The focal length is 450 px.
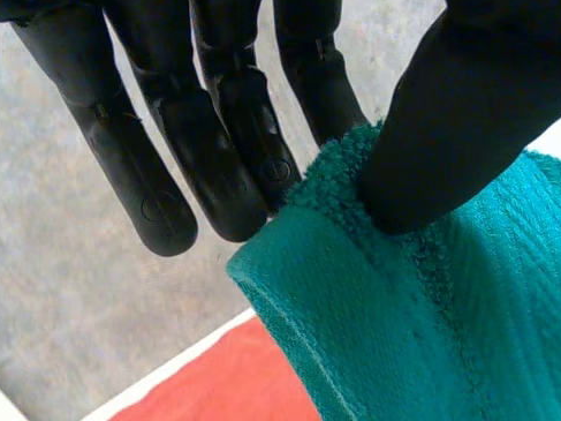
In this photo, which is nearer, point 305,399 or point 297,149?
point 305,399

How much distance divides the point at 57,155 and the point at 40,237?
0.115 metres

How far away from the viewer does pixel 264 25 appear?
2.247 ft

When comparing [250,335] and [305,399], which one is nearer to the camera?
[305,399]

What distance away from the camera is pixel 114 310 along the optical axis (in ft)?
2.189

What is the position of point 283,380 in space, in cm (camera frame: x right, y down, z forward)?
(0.4, 18.1, 47.1)

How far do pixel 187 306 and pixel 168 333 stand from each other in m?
0.052

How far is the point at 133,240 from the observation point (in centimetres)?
66.4

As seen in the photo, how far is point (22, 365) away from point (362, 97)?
2.146 ft

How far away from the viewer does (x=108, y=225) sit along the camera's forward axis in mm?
652

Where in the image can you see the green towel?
(460, 339)

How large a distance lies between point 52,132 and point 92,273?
0.666 ft

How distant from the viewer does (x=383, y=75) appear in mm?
750

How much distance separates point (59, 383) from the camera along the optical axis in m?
0.655

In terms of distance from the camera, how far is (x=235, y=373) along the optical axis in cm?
52.2

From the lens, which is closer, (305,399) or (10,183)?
(305,399)

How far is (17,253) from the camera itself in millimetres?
622

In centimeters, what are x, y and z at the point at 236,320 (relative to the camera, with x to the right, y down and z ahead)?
(-7.0, 17.5, 71.3)
